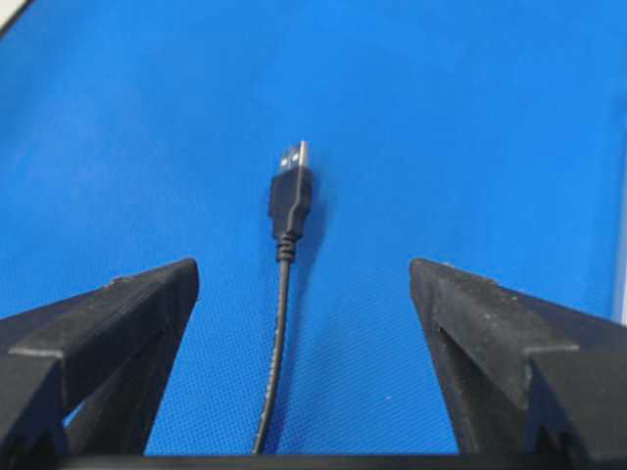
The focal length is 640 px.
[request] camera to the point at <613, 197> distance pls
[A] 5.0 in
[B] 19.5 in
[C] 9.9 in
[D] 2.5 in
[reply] C
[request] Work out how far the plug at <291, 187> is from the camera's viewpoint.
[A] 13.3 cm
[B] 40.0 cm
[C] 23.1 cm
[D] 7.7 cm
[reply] C
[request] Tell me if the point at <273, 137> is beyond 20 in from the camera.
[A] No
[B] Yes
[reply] A
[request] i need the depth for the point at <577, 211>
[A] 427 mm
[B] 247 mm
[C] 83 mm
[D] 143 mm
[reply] B
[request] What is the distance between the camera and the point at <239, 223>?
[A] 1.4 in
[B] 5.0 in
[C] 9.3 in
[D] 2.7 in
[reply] C
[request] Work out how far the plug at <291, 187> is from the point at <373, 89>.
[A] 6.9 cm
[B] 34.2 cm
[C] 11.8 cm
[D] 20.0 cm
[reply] A
